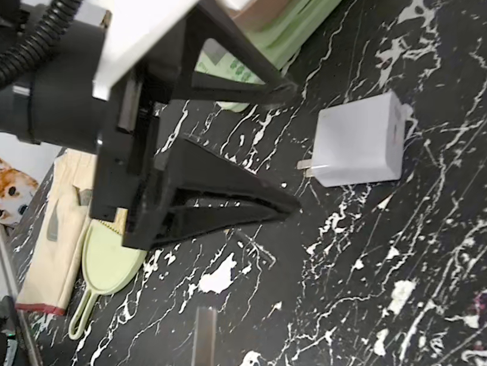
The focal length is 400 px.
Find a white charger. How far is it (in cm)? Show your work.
Pixel: (358, 142)
Edges: (347, 103), (355, 183)
Apparent size = √((355 − 347)² + (183 − 103)²) = 80 px
Physical size ≈ 5.2 cm
Depth = focal length × physical size ÷ apparent size = 400 × 5.2 ÷ 80 = 26.0 cm
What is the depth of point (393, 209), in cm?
25.8
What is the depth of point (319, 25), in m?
0.367
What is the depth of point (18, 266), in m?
0.633
